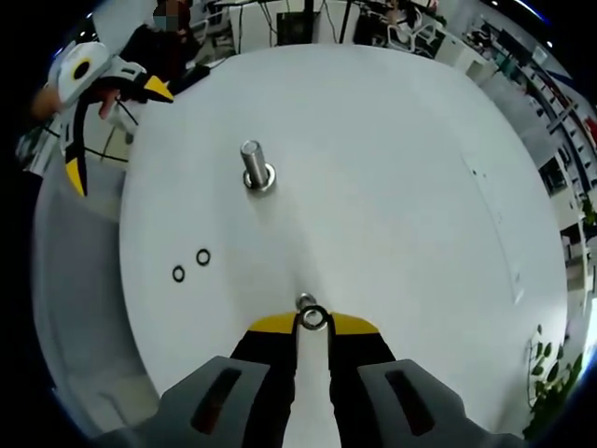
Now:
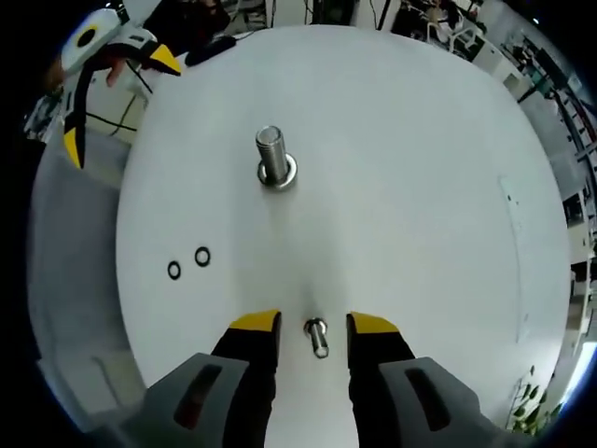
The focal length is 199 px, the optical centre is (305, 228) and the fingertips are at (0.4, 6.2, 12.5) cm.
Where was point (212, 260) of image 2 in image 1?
[211, 259]
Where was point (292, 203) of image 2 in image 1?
[275, 204]
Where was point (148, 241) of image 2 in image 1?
[152, 250]
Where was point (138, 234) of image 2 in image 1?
[141, 246]
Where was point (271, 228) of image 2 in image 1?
[259, 225]
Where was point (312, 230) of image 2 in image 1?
[294, 223]
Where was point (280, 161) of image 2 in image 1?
[261, 168]
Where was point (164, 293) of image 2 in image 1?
[170, 297]
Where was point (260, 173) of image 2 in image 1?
[245, 179]
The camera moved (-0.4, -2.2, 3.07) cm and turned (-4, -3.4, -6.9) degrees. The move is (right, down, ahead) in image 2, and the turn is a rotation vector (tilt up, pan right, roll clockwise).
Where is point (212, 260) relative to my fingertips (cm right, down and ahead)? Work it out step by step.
Match in image 1: (211, 259)
Lens distortion: small
Without the rotation = (211, 259) rotated by (4, 3.4, 6.9) degrees = (223, 234)
Parallax in y = 234 - 260 = -26 px
Pixels from centre = 234 - 228 = 6 px
Depth = (focal length * move down - pixels from centre * move ahead) / parallax = (199 * (-2.2) - 6 * 3.07) / (-26) = (-437.8 - 18.42) / (-26) = -456.22 / (-26) = 17.5 cm
Right of the camera ≈ -8.9 cm
Down from the camera ≈ 3.0 cm
From the fingertips = (right, down, depth) - fingertips = (-8.9, 3.0, 17.5) - (0.4, 6.2, 12.5) = (-9.3, -3.2, 5.0) cm
Would closing now pinch that exact spot? no
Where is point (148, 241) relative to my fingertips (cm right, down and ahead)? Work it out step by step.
Match in image 1: (152, 250)
Lens distortion: too large to triangulate
Depth by eye ≈ 17.2 cm
Right of the camera ≈ -17.6 cm
Down from the camera ≈ 1.4 cm
From the fingertips = (right, down, depth) - fingertips = (-17.6, 1.4, 17.2) - (0.4, 6.2, 12.5) = (-18.0, -4.8, 4.7) cm
Would closing now pinch that exact spot? no
